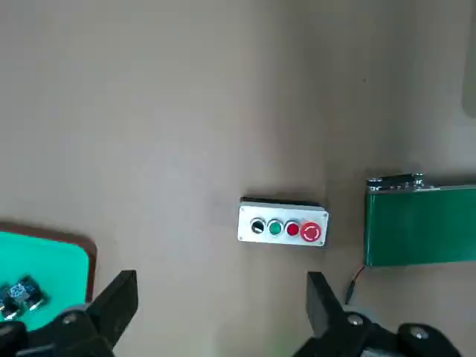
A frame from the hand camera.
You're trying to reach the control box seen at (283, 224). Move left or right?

Right.

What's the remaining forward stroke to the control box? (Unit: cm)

Roughly 38.7 cm.

